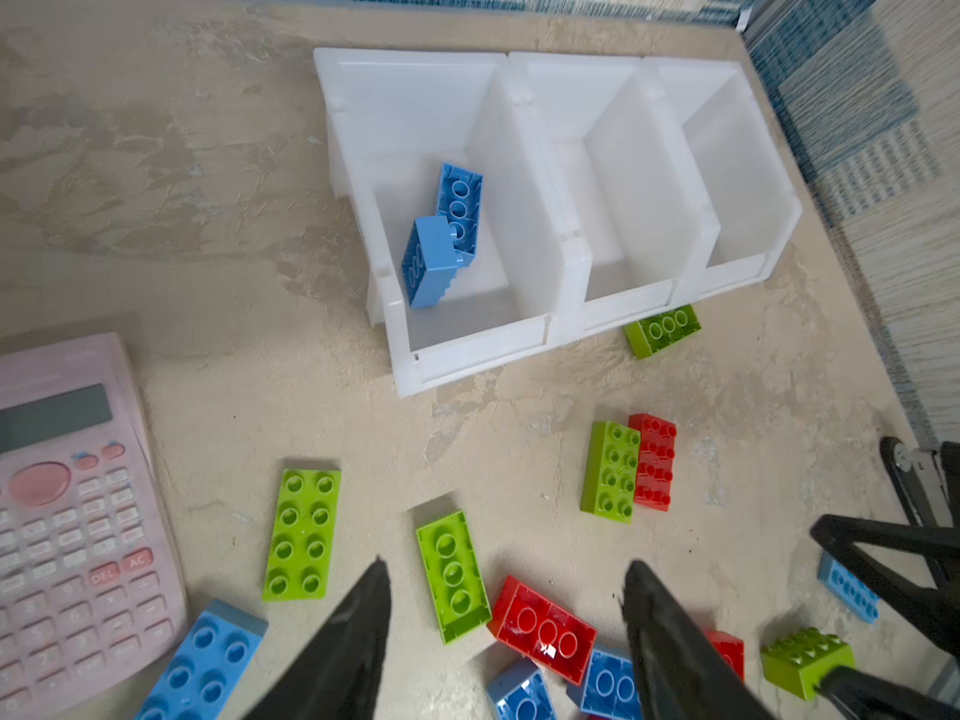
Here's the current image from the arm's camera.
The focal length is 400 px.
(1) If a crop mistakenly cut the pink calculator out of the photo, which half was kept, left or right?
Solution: Right
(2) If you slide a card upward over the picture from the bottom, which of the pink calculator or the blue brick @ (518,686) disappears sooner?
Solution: The blue brick
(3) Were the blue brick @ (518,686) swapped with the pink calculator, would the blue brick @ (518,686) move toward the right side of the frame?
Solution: No
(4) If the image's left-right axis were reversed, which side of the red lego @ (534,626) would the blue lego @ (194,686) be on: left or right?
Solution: Right
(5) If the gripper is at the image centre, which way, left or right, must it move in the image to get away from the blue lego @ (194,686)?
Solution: Right
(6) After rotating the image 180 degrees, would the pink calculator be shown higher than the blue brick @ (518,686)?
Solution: No
